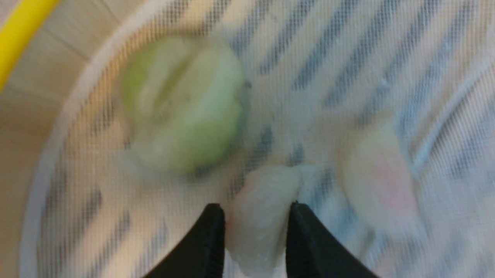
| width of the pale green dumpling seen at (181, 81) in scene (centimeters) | 3.9 |
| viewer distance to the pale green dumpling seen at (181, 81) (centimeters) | 11.3 |
